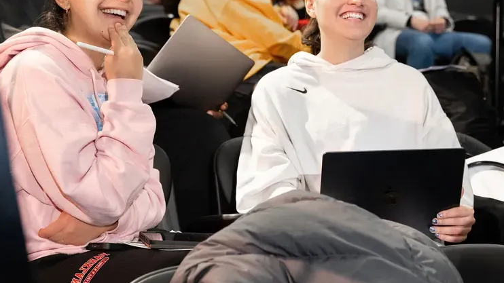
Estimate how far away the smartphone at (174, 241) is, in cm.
167.5
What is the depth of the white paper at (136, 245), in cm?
163.3
